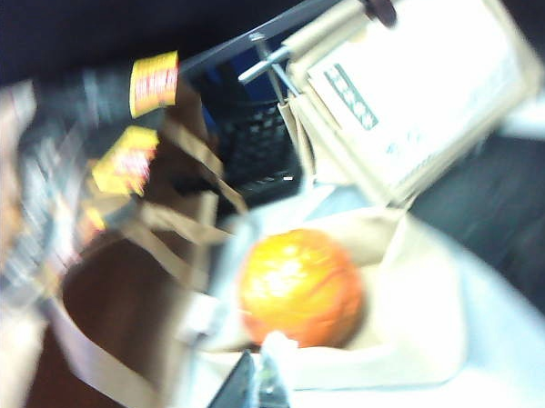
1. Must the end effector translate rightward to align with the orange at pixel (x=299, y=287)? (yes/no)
Yes.
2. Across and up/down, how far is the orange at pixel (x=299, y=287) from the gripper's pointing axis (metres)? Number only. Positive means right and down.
(0.010, 0.085)
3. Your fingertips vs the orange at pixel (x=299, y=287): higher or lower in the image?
Lower.
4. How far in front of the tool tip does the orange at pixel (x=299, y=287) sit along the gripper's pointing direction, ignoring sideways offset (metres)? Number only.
0.109
